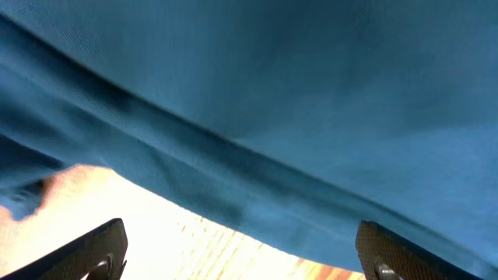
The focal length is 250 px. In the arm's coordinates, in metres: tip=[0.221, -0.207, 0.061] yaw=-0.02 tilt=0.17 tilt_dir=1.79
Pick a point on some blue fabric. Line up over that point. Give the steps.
Blue fabric: pixel (294, 113)
Going straight down, the gripper lands at: (250, 170)
Error right in the picture ≈ 0.023 m
Error up in the picture ≈ 0.035 m
Picture right, in the arm's axes = (cos(yaw), sin(yaw)) = (cos(-0.02), sin(-0.02)) = (1.000, -0.020)
Picture up, in the arm's axes = (-sin(yaw), cos(yaw)) = (0.020, 1.000)
Move = error right × picture right + error up × picture up = 0.023 × (1.000, -0.020) + 0.035 × (0.020, 1.000) = (0.024, 0.035) m
Goal = tip + move = (0.221, -0.207) + (0.024, 0.035) = (0.245, -0.172) m
Length of the move = √(0.024² + 0.035²) = 0.042 m
Lined up already (within 0.02 m)? 0.042 ≥ 0.02, so no
